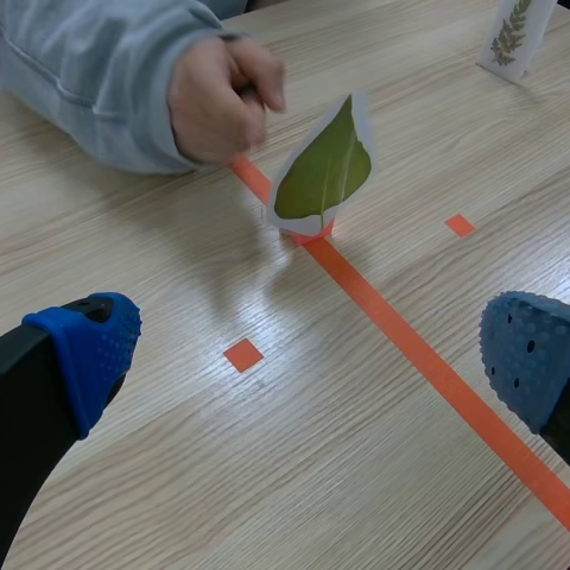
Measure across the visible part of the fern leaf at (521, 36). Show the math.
Real size ~ 5.5 cm
Edges: (492, 24), (540, 44)
Apparent size = sqrt((540 - 492)**2 + (44 - 24)**2) = 52 px
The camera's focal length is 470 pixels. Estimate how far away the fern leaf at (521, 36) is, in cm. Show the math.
Depth = focal length * real size / apparent size = 470 * 5.5 / 52 = 49.7 cm
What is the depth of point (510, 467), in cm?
28.6
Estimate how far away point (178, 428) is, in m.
0.292
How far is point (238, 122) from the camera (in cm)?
29.5
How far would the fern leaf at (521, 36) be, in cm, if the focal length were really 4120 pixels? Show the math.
Depth = focal length * real size / apparent size = 4120 * 5.5 / 52 = 435.8 cm
